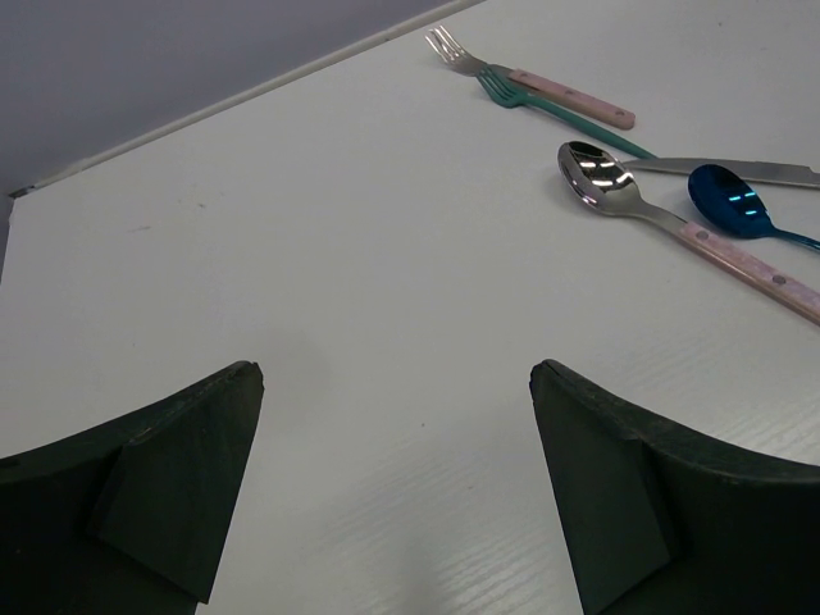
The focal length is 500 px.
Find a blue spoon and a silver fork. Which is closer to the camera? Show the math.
Blue spoon: pixel (727, 201), depth ≈ 29.0 cm
Silver fork: pixel (445, 45), depth ≈ 47.9 cm
Compare the depths: 29.0 < 47.9
Closer: blue spoon
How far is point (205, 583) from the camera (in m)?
0.109
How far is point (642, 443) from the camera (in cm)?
8.4
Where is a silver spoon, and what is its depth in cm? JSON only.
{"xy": [596, 176], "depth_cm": 32.0}
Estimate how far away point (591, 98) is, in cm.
38.4
